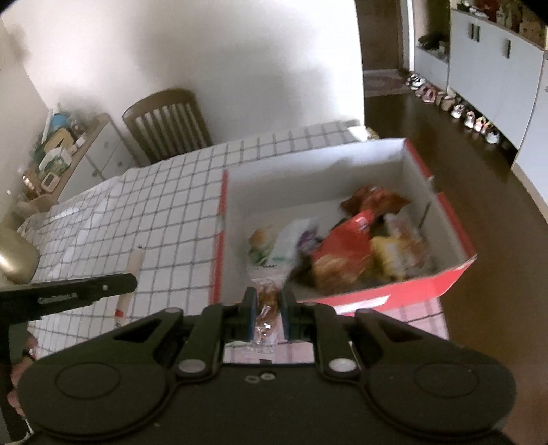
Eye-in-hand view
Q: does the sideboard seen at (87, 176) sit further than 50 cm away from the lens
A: Yes
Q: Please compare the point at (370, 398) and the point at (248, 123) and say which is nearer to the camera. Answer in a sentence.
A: In the depth comparison of the point at (370, 398) and the point at (248, 123), the closer one is the point at (370, 398).
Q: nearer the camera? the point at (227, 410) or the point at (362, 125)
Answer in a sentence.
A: Of the point at (227, 410) and the point at (362, 125), the lower depth value goes to the point at (227, 410).
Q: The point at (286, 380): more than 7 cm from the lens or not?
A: No
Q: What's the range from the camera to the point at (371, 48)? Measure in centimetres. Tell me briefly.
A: The point at (371, 48) sits 207.4 cm from the camera.
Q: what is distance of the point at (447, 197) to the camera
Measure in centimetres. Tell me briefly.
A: The scene depth at the point at (447, 197) is 122.8 cm.
